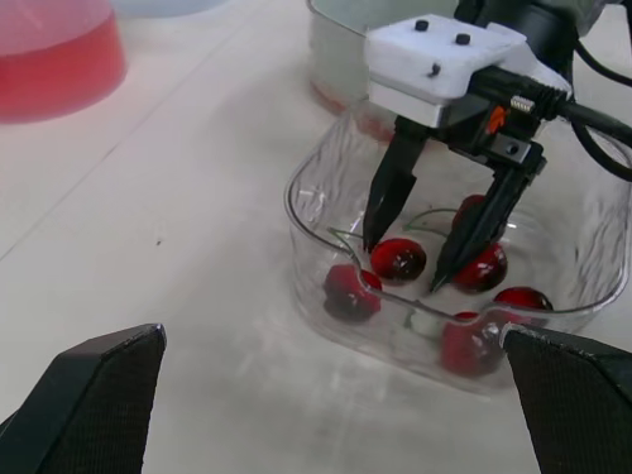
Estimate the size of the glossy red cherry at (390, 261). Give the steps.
True span ≈ 3.2 cm
Opposite edges: (370, 261), (426, 261)
Span in pixels = 426 - 370 = 56 px
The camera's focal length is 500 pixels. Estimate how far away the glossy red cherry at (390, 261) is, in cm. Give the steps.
Depth = focal length * true span / span in pixels = 500 * 3.2 / 56 = 28.6 cm
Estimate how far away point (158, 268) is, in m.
0.303
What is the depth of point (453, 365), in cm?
24.6
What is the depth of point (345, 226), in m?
0.316
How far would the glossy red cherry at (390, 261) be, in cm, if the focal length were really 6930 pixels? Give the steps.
Depth = focal length * true span / span in pixels = 6930 * 3.2 / 56 = 396.0 cm
